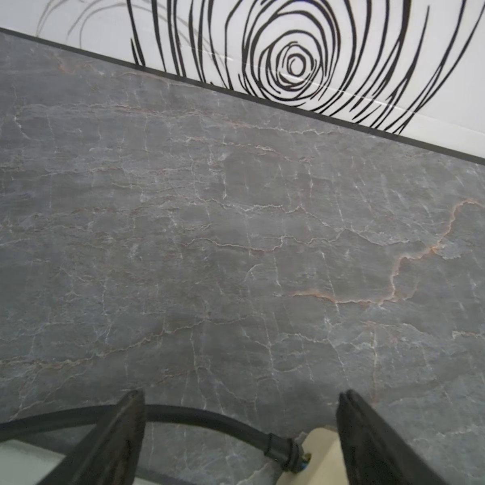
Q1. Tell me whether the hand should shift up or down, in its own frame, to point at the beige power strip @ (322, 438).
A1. Down

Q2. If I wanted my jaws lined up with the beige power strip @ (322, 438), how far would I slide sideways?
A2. 0.042 m to the right

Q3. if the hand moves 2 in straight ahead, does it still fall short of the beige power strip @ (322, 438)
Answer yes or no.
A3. No

